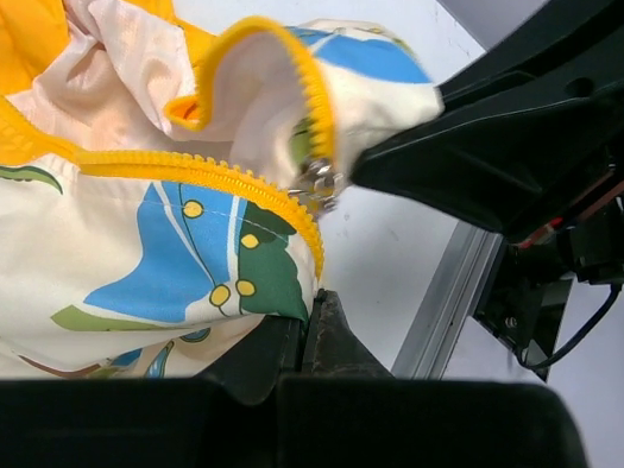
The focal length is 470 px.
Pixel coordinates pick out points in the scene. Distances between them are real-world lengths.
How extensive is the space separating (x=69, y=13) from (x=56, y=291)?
25.5cm

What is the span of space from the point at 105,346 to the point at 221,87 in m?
0.11

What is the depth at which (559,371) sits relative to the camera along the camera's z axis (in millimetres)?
489

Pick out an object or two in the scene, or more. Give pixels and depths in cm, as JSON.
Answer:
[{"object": "metal zipper slider", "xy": [317, 184], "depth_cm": 14.8}]

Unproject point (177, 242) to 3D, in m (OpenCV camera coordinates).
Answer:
(-0.035, 0.002, 0.122)

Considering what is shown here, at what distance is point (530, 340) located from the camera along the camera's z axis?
475 mm

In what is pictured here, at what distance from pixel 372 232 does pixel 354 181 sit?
0.28m

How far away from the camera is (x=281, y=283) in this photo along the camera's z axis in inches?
4.50

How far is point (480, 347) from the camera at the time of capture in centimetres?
44.8

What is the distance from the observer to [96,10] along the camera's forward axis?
0.31m

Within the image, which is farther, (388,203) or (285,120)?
(388,203)

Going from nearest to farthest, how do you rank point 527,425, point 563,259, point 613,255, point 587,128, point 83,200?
1. point 527,425
2. point 83,200
3. point 587,128
4. point 613,255
5. point 563,259

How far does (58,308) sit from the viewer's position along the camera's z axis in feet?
0.41

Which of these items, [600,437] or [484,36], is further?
[484,36]

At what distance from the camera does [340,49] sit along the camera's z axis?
15.0 cm

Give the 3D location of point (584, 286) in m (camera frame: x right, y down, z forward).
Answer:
(0.331, 0.064, 0.550)

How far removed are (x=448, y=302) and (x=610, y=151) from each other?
0.29 m

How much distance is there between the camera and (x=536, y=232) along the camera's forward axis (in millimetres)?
189
